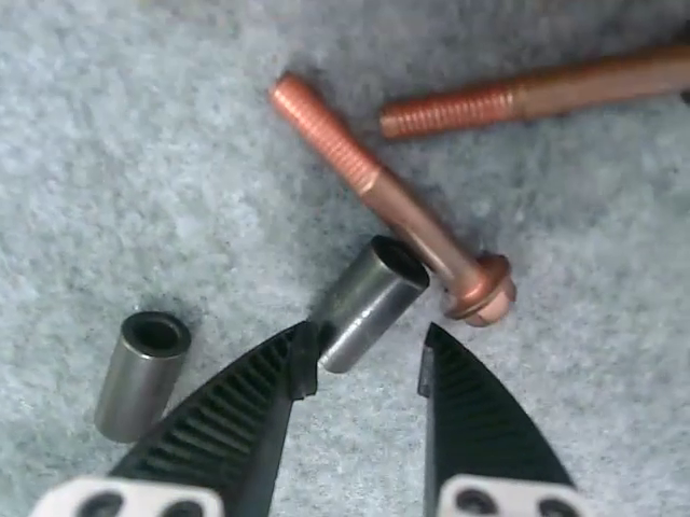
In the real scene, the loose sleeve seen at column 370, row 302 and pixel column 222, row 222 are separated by 4.4 cm, point to point.
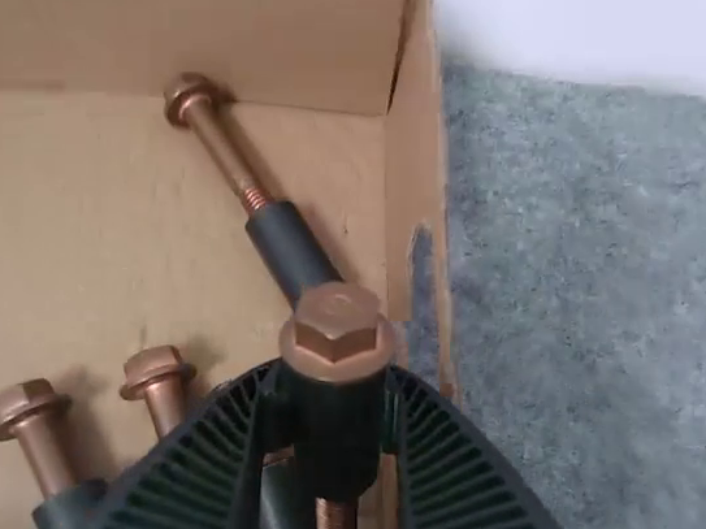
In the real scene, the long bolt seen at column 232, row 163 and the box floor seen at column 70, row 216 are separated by 5.5 cm, point to point.
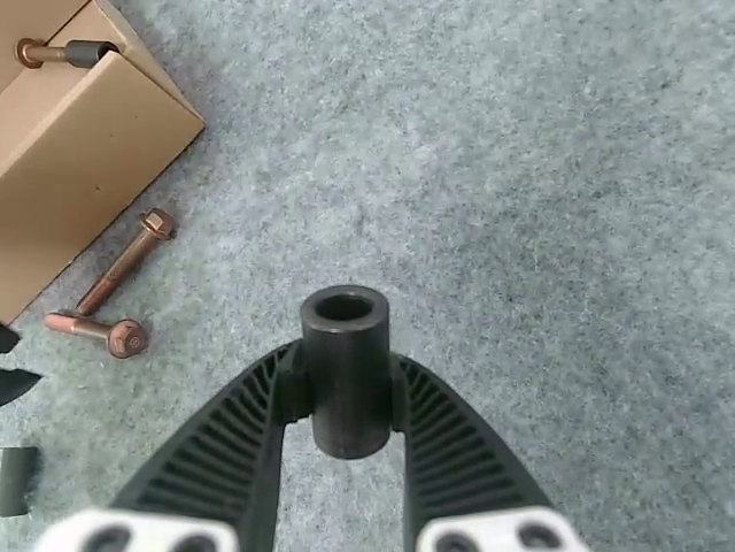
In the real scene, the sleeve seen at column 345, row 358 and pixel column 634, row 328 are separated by 13.6 cm, point to point.
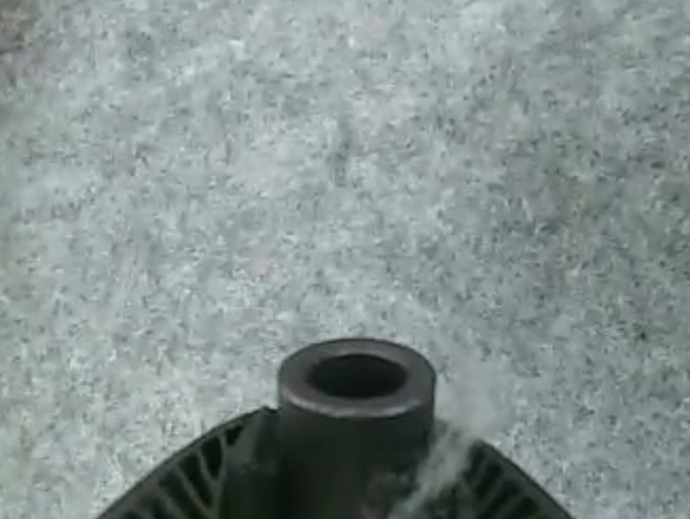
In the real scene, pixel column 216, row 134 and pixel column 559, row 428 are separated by 11.1 cm, point to point.
